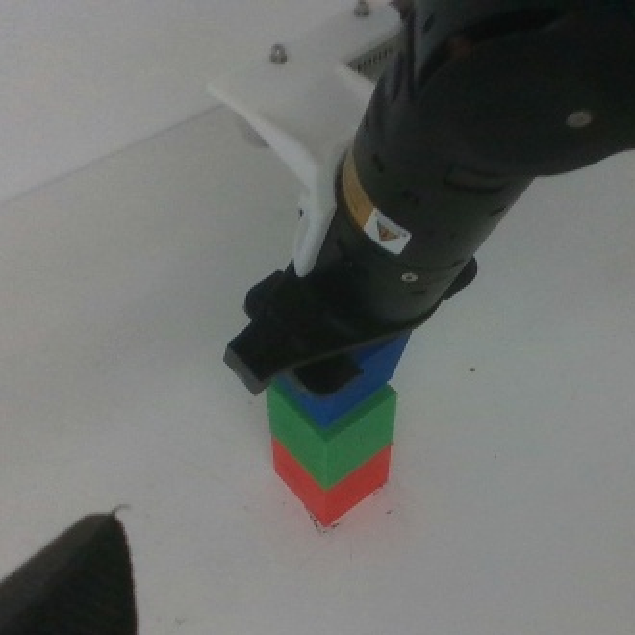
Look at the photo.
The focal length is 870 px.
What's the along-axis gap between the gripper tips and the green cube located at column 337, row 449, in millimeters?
298 millimeters.
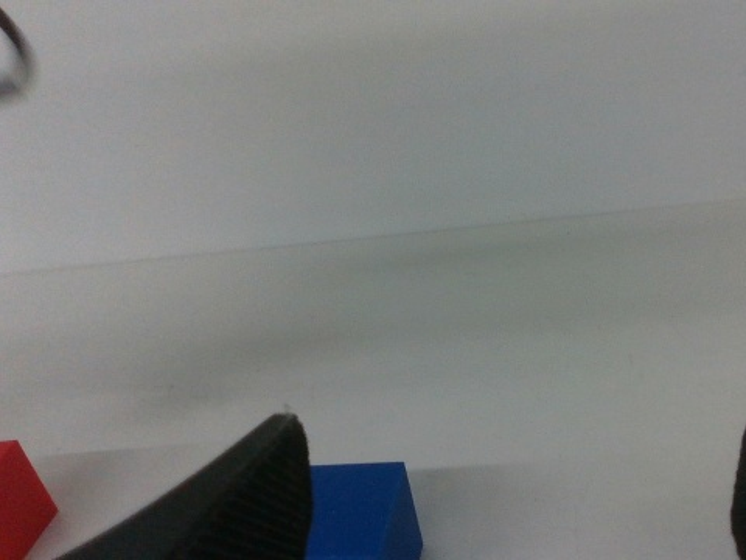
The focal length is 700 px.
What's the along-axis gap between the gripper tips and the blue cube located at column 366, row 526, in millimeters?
125 millimeters.
